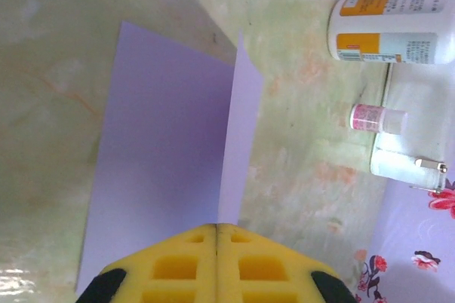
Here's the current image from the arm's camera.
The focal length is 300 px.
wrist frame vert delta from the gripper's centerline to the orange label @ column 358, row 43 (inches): up 0.8
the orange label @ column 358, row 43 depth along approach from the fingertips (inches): 6.4
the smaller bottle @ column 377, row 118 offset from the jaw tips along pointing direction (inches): 8.3
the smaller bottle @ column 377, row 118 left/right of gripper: right
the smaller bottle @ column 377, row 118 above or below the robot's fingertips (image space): above
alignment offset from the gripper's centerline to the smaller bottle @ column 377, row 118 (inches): right 6.6; down 2.7
